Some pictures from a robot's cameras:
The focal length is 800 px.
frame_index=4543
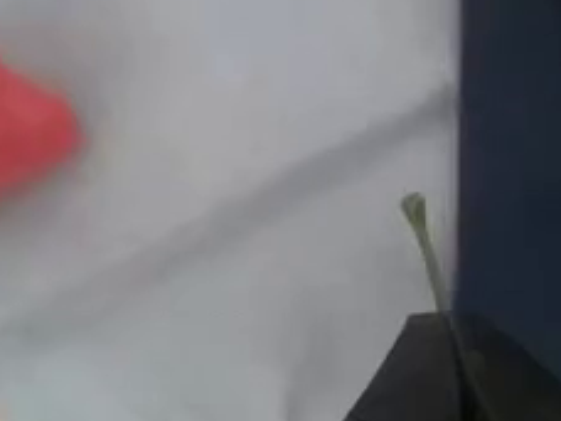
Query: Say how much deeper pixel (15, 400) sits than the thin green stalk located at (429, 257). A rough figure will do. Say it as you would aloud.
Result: Two centimetres
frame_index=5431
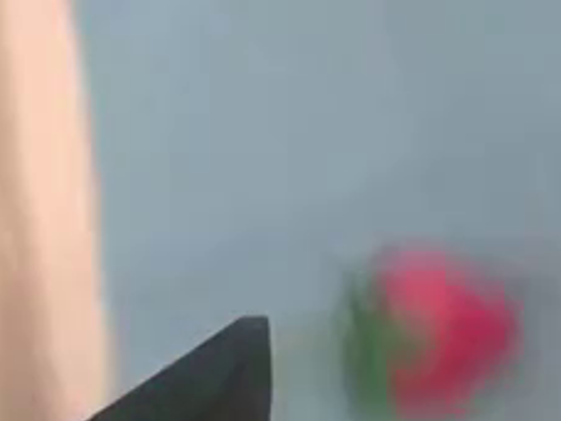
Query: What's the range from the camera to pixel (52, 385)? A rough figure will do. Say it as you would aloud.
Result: Twenty-one centimetres
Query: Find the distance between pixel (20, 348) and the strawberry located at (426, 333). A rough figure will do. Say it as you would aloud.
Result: Eleven centimetres
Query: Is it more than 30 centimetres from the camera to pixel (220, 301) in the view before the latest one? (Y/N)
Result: N
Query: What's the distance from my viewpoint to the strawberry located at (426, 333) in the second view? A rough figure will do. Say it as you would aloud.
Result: Eighteen centimetres
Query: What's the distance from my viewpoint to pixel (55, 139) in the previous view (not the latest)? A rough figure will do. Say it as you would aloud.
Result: Thirteen centimetres
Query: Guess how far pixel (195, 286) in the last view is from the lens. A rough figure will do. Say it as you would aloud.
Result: Twenty-one centimetres
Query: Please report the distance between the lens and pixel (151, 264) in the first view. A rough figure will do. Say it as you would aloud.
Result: Fourteen centimetres
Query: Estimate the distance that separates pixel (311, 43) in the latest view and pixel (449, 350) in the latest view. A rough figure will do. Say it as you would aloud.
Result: Ten centimetres
